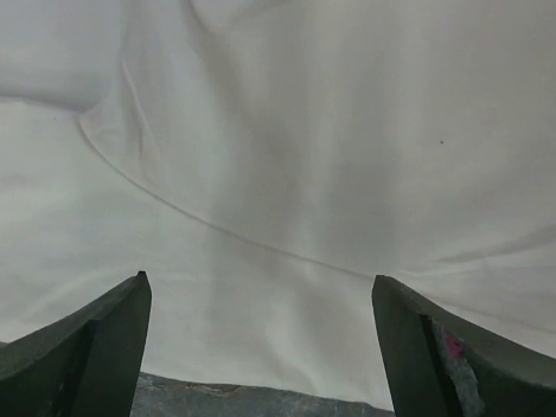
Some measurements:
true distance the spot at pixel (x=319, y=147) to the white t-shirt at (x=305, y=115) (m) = 0.014
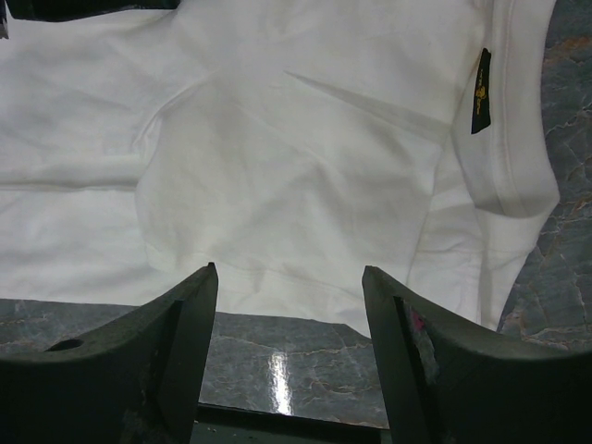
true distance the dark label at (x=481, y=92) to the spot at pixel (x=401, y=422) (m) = 0.174
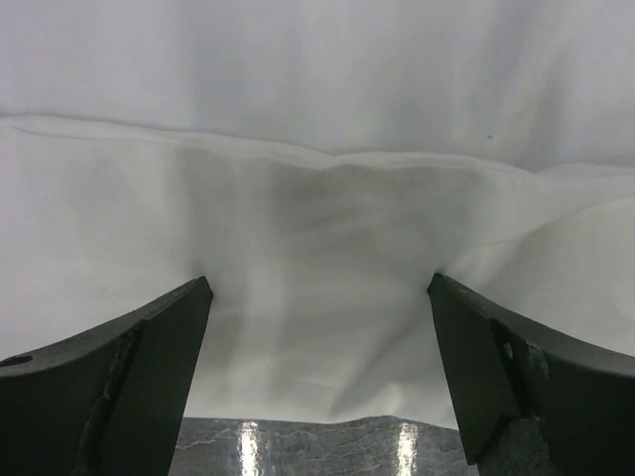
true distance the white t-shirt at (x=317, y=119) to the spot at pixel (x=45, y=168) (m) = 0.101
